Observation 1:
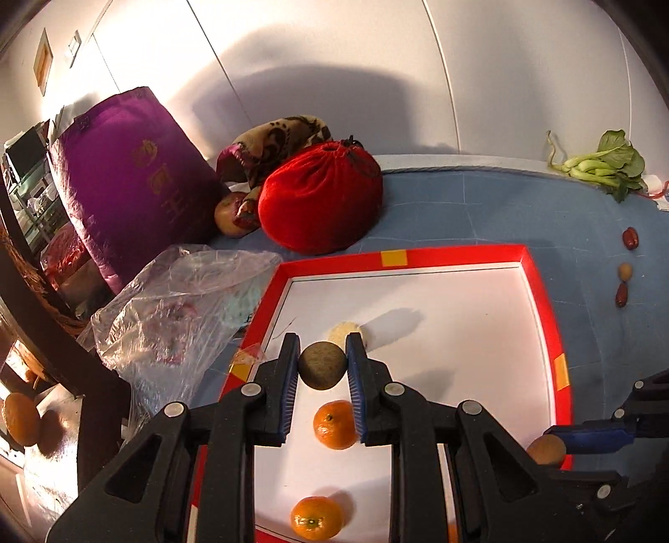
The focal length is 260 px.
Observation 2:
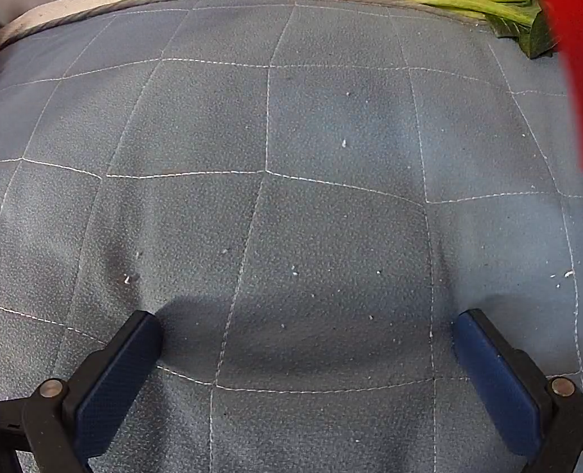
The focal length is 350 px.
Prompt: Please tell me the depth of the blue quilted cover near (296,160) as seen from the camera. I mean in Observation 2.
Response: Around 13 cm.

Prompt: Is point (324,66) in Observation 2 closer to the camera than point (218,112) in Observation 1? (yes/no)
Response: Yes.

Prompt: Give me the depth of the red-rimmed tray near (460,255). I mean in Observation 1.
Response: Around 21 cm.

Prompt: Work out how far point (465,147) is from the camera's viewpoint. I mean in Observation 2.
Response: Around 13 cm.

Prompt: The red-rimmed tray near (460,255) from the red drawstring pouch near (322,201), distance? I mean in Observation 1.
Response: Around 16 cm.

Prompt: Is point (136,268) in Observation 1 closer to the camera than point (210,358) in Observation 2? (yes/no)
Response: No.

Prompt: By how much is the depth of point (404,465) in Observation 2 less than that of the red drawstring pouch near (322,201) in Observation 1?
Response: 20 cm.

